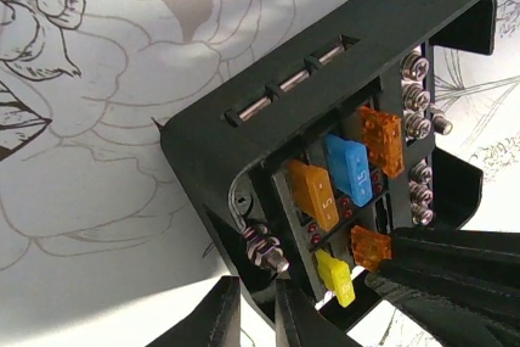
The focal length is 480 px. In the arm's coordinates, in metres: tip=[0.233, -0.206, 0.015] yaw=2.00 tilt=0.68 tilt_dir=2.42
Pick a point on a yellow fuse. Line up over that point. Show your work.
Yellow fuse: pixel (335, 270)
Where the gripper would land: (241, 286)
Gap right in the image ≈ 0.019 m
Gap up in the image ≈ 0.012 m
Image right, in the arm's axes = (cos(yaw), sin(yaw)) = (cos(2.00), sin(2.00)) = (-0.416, 0.909)
Image up, in the arm's axes = (-sin(yaw), cos(yaw)) = (-0.909, -0.416)
Move = gap right × image right + gap up × image up = 0.019 × (-0.416, 0.909) + 0.012 × (-0.909, -0.416) = (-0.019, 0.012) m
Target = tip + move = (0.233, -0.206) + (-0.019, 0.012) = (0.214, -0.194) m
Distance to move = √((-0.019)² + 0.012²) = 0.022 m
Lined up to begin with (within 0.02 m)? 0.022 ≥ 0.02, so no
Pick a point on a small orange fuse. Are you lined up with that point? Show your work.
Small orange fuse: pixel (371, 246)
Where the gripper would land: (241, 286)
Gap right in the image ≈ 0.034 m
Gap up in the image ≈ 0.013 m
Image right, in the arm's axes = (cos(yaw), sin(yaw)) = (cos(2.00), sin(2.00)) = (-0.416, 0.909)
Image up, in the arm's axes = (-sin(yaw), cos(yaw)) = (-0.909, -0.416)
Move = gap right × image right + gap up × image up = 0.034 × (-0.416, 0.909) + 0.013 × (-0.909, -0.416) = (-0.026, 0.025) m
Target = tip + move = (0.233, -0.206) + (-0.026, 0.025) = (0.207, -0.181) m
Distance to move = √((-0.026)² + 0.025²) = 0.036 m
Lined up (within 0.02 m)? 0.036 ≥ 0.02, so no
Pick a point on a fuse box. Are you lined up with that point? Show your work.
Fuse box: pixel (307, 157)
Where the gripper would land: (241, 286)
Gap right in the image ≈ 0.012 m
Gap up in the image ≈ 0.047 m
Image right, in the arm's axes = (cos(yaw), sin(yaw)) = (cos(2.00), sin(2.00)) = (-0.416, 0.909)
Image up, in the arm's axes = (-sin(yaw), cos(yaw)) = (-0.909, -0.416)
Move = gap right × image right + gap up × image up = 0.012 × (-0.416, 0.909) + 0.047 × (-0.909, -0.416) = (-0.048, -0.009) m
Target = tip + move = (0.233, -0.206) + (-0.048, -0.009) = (0.185, -0.215) m
Distance to move = √((-0.048)² + (-0.009)²) = 0.049 m
Lined up (within 0.02 m)? 0.049 ≥ 0.02, so no
